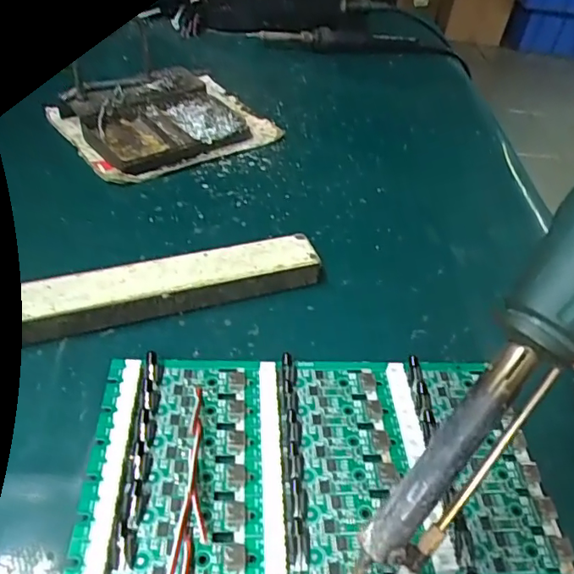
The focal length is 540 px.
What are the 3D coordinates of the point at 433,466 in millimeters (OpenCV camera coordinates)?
(46, 57, 171)

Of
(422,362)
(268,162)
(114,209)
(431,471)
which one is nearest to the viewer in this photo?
(431,471)

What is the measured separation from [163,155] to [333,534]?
27.5 centimetres

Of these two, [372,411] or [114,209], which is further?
[114,209]

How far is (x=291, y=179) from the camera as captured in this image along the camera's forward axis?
39.3cm

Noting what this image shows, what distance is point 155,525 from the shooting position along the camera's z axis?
0.671 feet

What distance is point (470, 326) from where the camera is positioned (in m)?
0.30

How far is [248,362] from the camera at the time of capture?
266 millimetres

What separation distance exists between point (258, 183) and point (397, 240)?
0.11 metres

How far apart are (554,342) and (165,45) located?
0.52 meters

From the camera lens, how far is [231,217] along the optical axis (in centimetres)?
35.7

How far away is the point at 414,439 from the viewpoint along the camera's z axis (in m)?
0.24

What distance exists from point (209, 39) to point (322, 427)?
1.564ft

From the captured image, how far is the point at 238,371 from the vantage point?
0.856ft

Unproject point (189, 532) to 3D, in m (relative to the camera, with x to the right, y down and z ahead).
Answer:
(-0.037, 0.093, 0.203)

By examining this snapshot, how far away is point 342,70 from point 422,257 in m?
0.27

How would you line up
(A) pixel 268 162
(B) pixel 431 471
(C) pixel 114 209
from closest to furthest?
(B) pixel 431 471 → (C) pixel 114 209 → (A) pixel 268 162

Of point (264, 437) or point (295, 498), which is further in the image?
point (264, 437)

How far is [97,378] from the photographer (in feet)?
0.83

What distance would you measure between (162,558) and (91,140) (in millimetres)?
295

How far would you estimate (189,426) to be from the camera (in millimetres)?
237

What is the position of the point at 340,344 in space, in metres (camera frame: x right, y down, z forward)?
(0.029, 0.031, 0.286)

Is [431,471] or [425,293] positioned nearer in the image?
[431,471]
